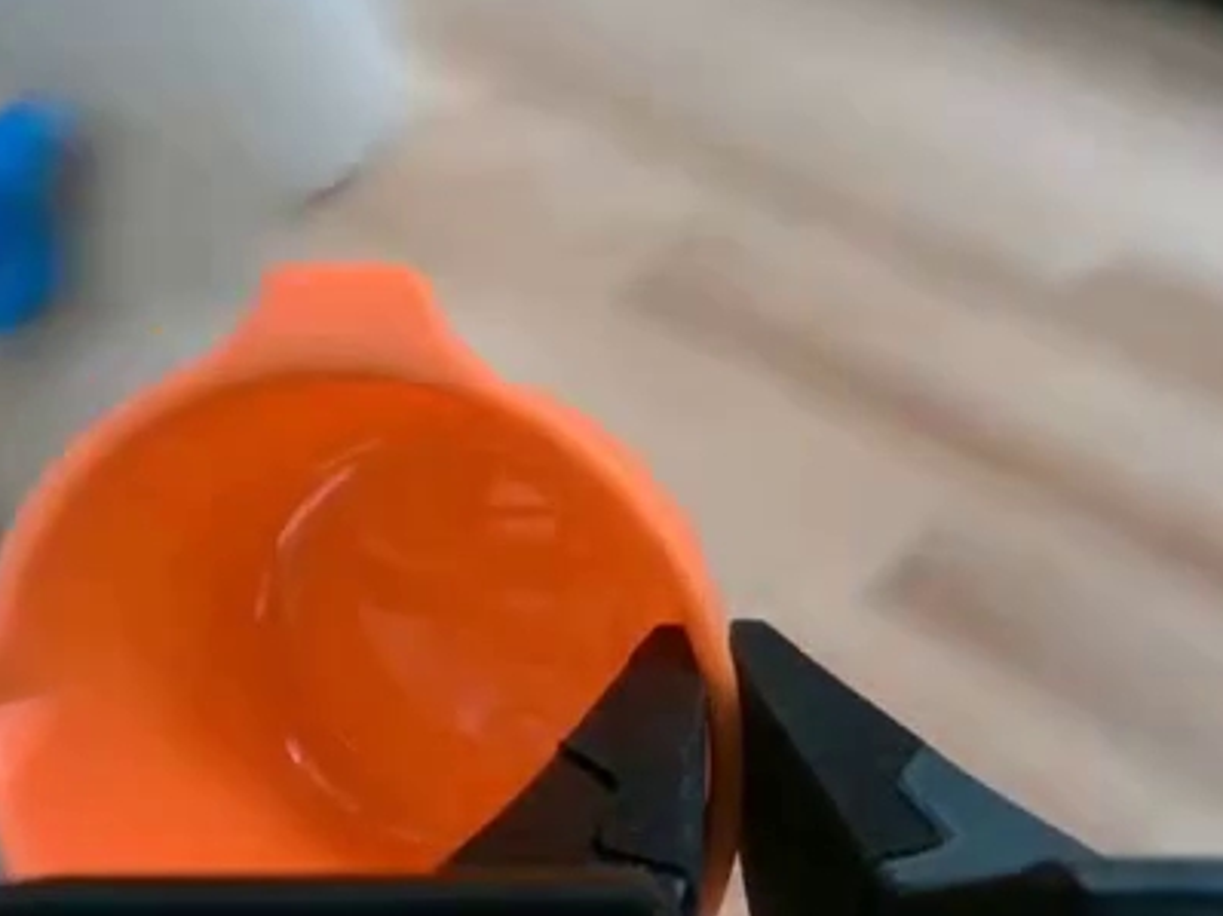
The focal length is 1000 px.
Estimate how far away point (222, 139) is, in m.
0.310
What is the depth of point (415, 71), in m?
0.355
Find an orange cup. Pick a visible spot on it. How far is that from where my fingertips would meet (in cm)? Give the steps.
Where the fingertips would meet: pixel (716, 666), depth: about 10.9 cm
Orange cup: pixel (341, 571), depth: about 13.5 cm
Forward = object depth - fingertip depth = 13.5 - 10.9 = 2.6 cm
Right of the fingertips: about -4.8 cm
Down from the fingertips: about -0.8 cm
Distance = sqrt(forward^2 + right^2 + down^2) = sqrt(2.6^2 + (-4.8)^2 + (-0.8)^2) = 5.5 cm
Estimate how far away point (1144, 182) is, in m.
0.269
